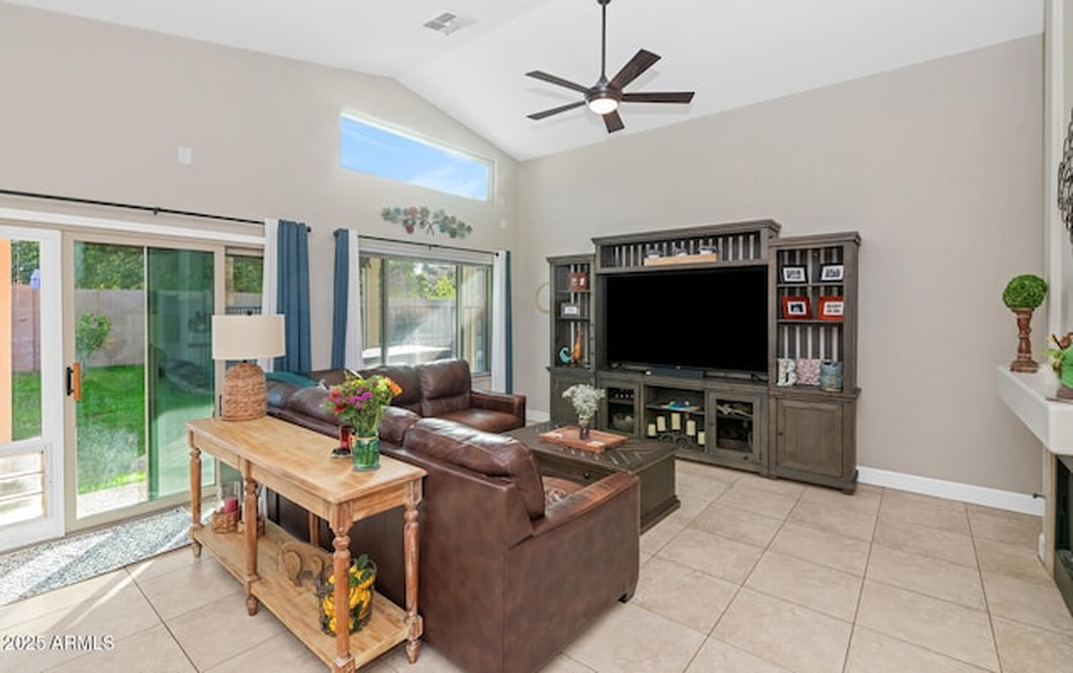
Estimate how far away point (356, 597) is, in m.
2.10
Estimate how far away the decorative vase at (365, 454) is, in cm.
212.3
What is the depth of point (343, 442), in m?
2.35
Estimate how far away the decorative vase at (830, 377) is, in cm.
421.9
